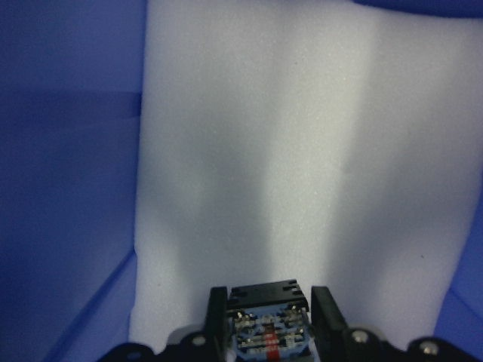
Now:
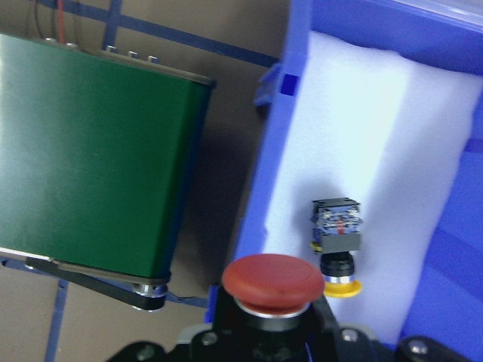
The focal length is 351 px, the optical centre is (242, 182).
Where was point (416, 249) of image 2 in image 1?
[418, 325]
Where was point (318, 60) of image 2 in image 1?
[203, 30]
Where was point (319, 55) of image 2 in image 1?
[203, 20]
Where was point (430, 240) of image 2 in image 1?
[440, 310]
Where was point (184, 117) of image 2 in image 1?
out of view
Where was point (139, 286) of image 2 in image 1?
out of view
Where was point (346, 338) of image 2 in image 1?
on the gripper
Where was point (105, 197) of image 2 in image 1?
out of view
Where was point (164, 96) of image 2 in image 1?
out of view
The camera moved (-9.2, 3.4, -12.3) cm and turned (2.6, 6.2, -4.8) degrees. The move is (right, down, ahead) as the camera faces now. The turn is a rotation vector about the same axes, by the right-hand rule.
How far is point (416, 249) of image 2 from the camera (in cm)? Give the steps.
In image 1: (418, 325)
Lens distortion: small
Without the rotation = (418, 325) rotated by (-2.6, -6.2, 4.8) degrees = (363, 349)
Disparity in y = 349 - 249 = 100 px
Pixels from centre = 349 - 182 = 167 px
Depth = (focal length * move down - pixels from centre * move ahead) / disparity = (351 * 3.4 - 167 * (-12.3)) / 100 = (1193.4 - (-2054.1)) / 100 = 3247.5 / 100 = 32.5 cm
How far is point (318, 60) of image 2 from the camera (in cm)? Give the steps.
In image 1: (203, 30)
Lens distortion: small
Without the rotation = (203, 30) rotated by (-2.6, -6.2, 4.8) degrees = (177, 42)
Disparity in x = 177 - 318 = -141 px
Pixels from centre = 177 - 242 = -65 px
Depth = (focal length * move right - pixels from centre * move ahead) / disparity = (351 * (-9.2) - (-65) * (-12.3)) / (-141) = (-3229.2 - 799.5) / (-141) = -4028.7 / (-141) = 28.6 cm
